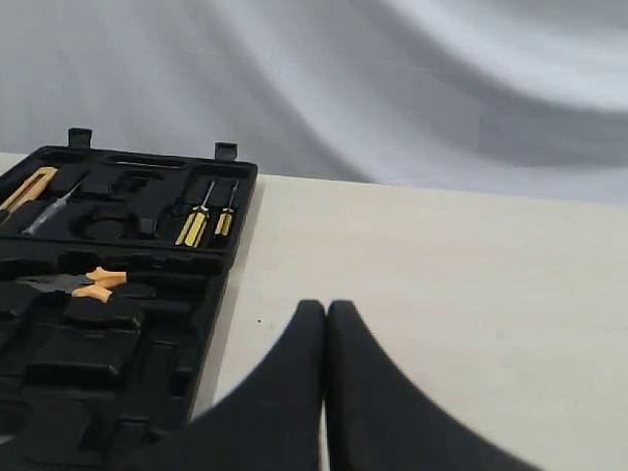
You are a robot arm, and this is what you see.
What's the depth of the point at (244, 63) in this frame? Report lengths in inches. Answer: roughly 34.6 inches
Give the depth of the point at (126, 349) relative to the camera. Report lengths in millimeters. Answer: roughly 373 millimeters
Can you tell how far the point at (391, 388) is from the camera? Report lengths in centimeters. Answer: roughly 8.0 centimeters
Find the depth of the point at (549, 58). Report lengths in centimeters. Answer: roughly 81.6 centimeters
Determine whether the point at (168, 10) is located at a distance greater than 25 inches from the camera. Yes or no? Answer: yes
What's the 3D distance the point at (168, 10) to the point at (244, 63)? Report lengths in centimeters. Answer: roughly 14.8 centimeters
